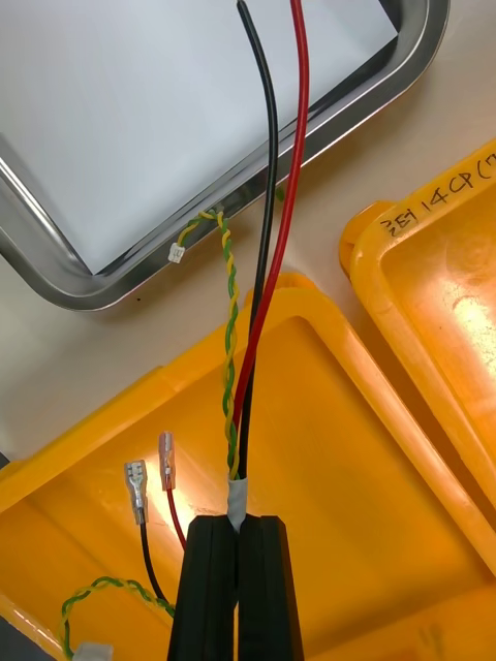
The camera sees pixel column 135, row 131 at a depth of twenty-three centimetres.
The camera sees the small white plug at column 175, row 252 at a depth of twenty-one centimetres.
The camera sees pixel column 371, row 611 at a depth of thirty-five centimetres.
